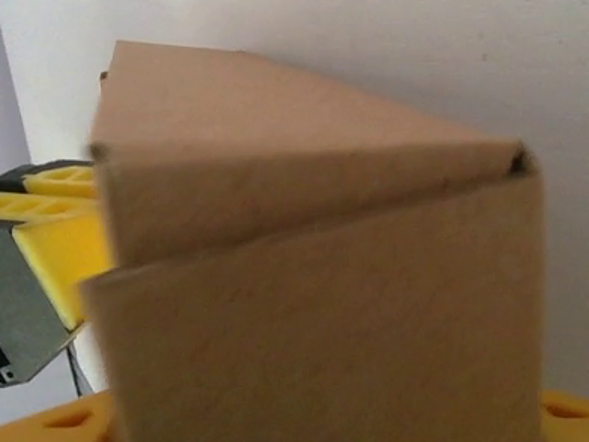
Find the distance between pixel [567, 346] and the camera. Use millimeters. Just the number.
102
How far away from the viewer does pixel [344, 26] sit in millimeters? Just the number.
131
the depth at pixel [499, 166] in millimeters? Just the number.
59
